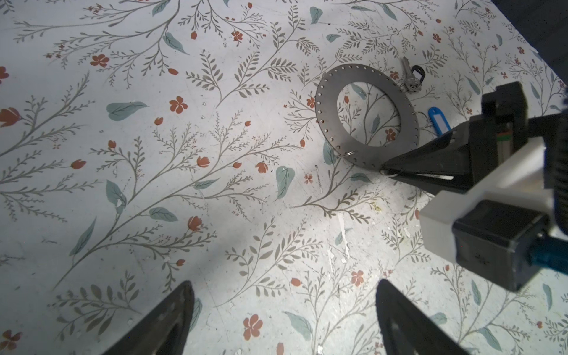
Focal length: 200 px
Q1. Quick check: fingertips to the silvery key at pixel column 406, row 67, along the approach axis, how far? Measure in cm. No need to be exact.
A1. 25 centimeters.

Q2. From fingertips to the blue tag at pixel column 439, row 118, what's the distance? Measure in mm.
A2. 304 millimeters.

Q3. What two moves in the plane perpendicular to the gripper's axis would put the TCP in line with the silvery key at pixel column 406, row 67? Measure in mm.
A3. 177 millimeters right, 92 millimeters up.

